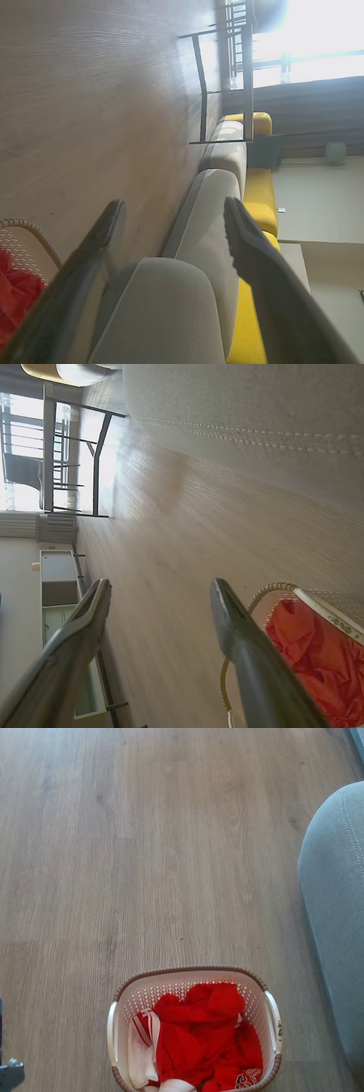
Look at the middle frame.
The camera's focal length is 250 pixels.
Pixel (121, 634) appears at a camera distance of 1.6 m.
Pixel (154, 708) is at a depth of 1.2 m.
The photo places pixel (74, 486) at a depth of 2.8 m.
